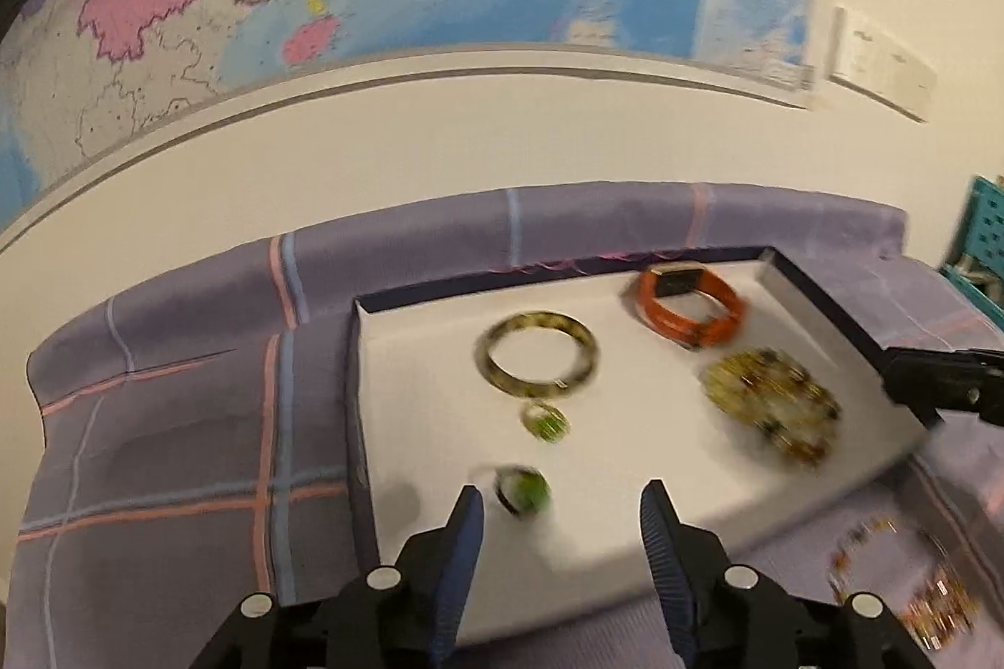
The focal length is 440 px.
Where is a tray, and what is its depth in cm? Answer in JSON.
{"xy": [440, 430], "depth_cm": 20.1}
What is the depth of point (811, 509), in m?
0.151
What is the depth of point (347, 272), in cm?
27.4
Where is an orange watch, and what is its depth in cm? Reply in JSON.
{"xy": [683, 278], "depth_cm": 27.8}
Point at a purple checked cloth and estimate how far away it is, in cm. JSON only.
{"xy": [190, 485], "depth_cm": 15.8}
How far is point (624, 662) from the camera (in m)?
0.136
